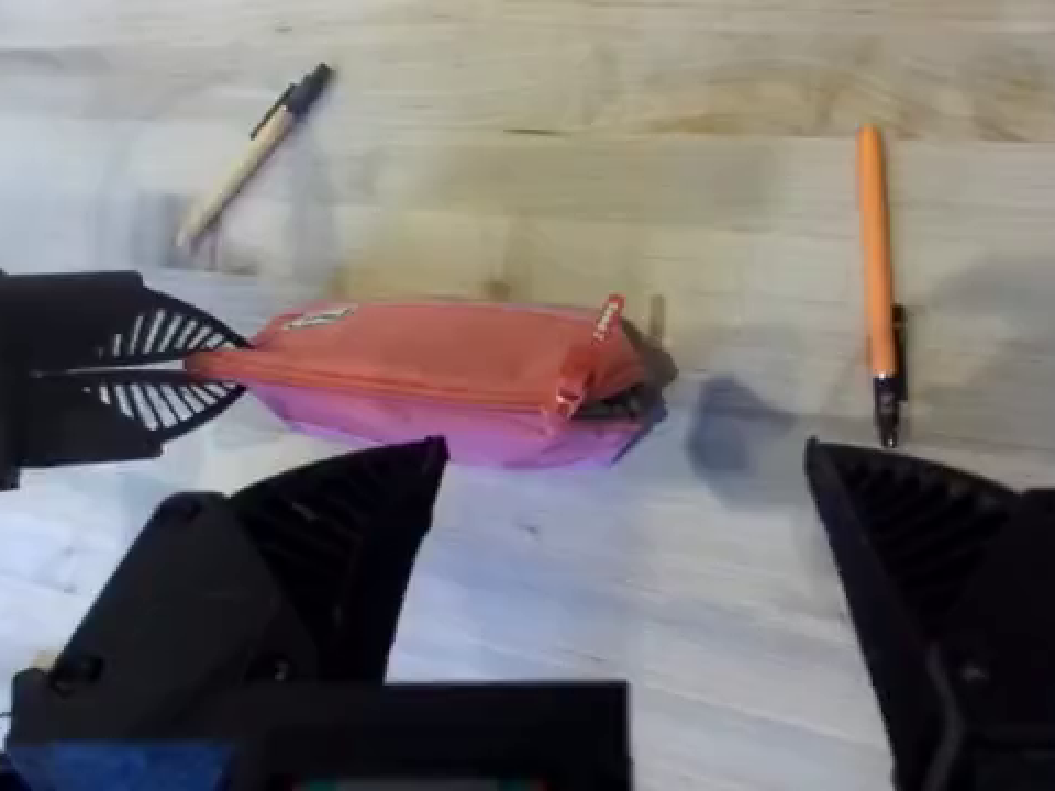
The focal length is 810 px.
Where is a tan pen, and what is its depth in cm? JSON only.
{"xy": [293, 102], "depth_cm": 46.2}
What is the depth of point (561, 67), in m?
0.416
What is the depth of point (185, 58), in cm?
49.8
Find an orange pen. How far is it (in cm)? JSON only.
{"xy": [884, 310], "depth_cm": 36.1}
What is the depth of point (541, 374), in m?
0.344
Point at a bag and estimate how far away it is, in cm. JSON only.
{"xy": [513, 381], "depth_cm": 34.7}
